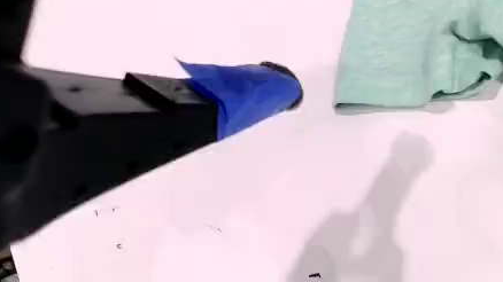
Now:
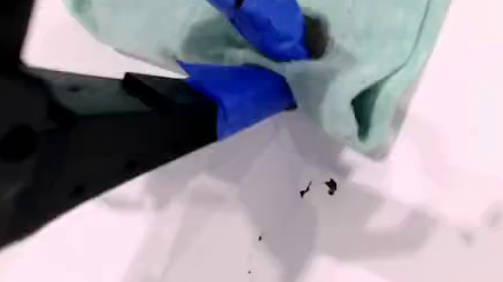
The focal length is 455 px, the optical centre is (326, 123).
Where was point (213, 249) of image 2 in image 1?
out of view
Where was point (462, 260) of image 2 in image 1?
out of view
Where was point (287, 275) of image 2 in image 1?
out of view
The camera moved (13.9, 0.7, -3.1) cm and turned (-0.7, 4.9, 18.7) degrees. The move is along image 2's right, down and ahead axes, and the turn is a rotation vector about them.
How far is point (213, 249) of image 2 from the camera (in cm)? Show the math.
Same point in image 1: out of view, so can't triangulate
Depth ≈ 10.8 cm
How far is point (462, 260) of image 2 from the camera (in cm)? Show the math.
Same point in image 1: out of view, so can't triangulate
Depth ≈ 7.5 cm
